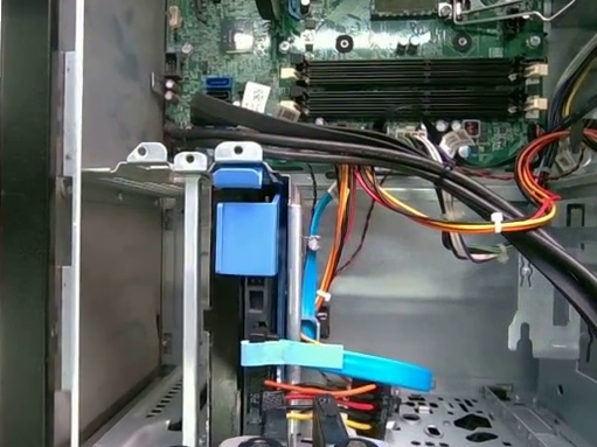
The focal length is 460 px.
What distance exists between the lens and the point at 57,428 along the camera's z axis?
15.8 cm

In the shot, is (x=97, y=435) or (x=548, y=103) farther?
(x=548, y=103)

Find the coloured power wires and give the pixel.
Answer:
(352, 391)

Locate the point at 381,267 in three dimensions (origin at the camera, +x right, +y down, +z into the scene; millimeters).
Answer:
(57, 31, 321)

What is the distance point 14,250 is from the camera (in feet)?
0.502

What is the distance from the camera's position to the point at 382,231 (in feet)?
1.057

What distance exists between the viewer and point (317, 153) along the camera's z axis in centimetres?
23.7

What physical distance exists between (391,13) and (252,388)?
0.252 meters

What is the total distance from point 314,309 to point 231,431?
88 millimetres

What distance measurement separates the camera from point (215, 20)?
0.312 metres

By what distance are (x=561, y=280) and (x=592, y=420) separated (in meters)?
0.092

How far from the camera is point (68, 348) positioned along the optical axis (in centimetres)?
15.8

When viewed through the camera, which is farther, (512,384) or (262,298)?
(512,384)

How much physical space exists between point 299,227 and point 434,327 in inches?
7.15

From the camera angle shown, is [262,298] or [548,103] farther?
[548,103]

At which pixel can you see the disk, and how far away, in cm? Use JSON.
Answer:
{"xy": [245, 238], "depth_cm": 16.6}

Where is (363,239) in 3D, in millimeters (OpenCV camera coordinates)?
(45, 11, 321)

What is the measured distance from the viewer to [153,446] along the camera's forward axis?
0.185 meters

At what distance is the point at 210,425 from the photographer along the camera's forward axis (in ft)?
0.554
